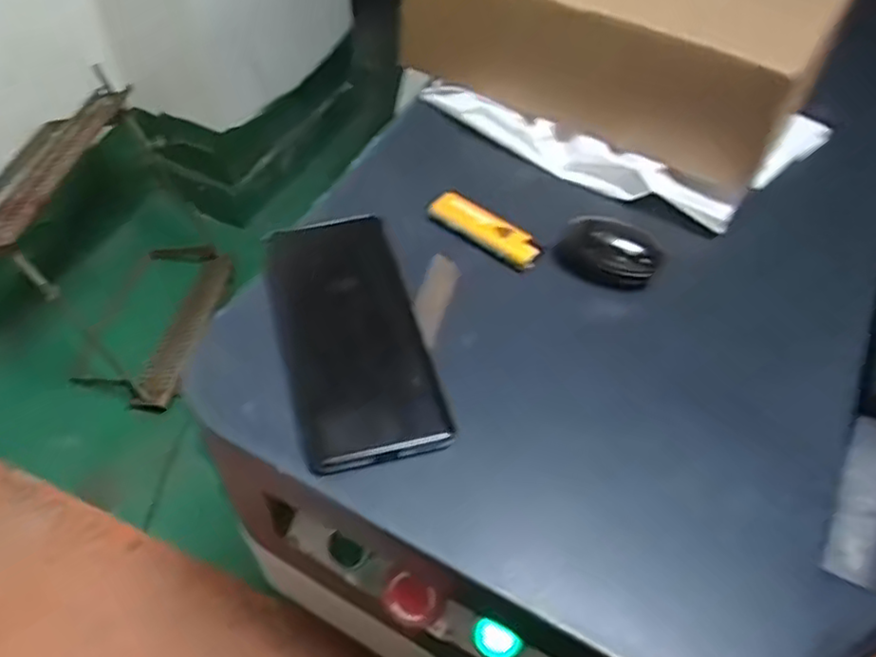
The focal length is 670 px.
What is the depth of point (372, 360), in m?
0.37
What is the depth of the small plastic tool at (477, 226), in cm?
43.0
